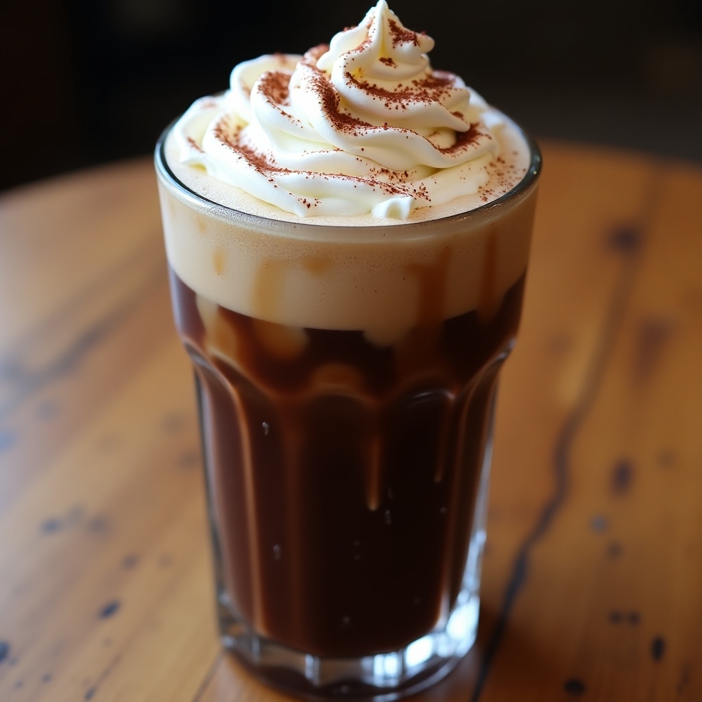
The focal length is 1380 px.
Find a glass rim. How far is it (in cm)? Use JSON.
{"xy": [330, 227], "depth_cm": 29.9}
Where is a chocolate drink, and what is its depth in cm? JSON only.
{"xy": [345, 470], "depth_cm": 33.6}
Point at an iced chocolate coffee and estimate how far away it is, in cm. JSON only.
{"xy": [348, 349], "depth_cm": 31.6}
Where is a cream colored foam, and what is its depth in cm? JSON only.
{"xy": [345, 259], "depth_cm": 30.2}
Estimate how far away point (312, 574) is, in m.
0.354
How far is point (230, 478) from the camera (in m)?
0.358
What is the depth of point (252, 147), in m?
0.327
